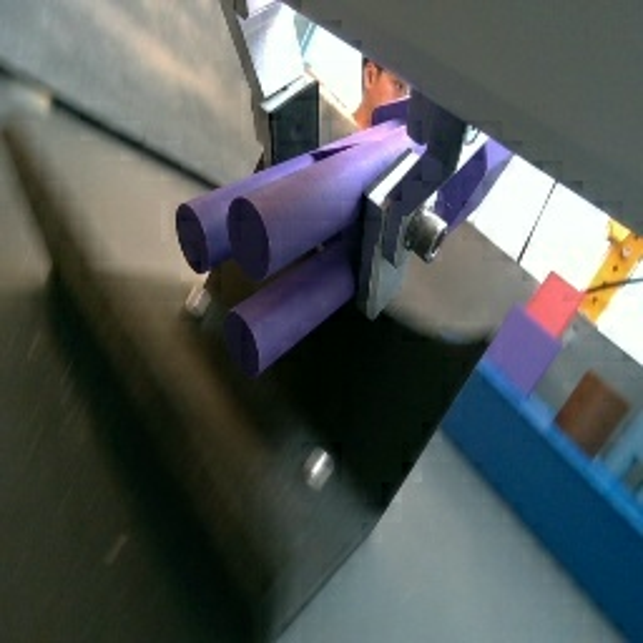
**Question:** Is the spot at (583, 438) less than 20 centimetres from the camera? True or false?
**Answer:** False

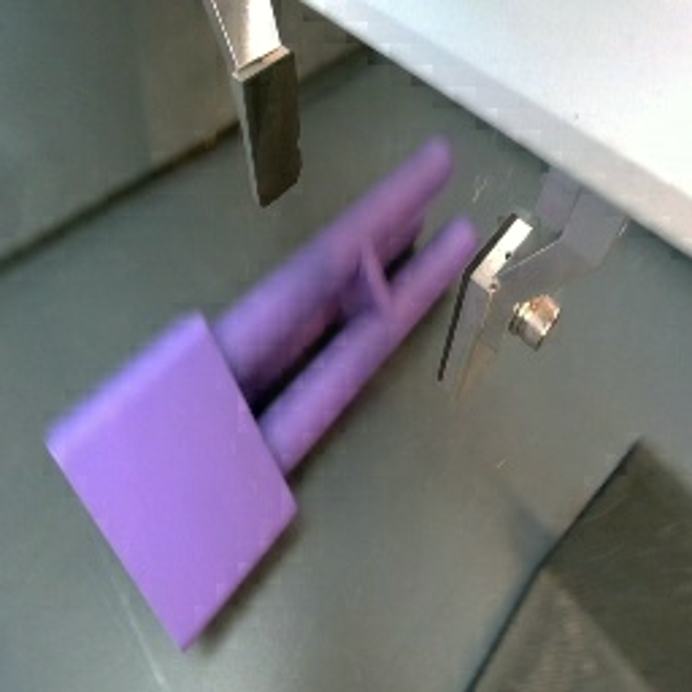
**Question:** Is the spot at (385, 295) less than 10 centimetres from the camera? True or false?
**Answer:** False

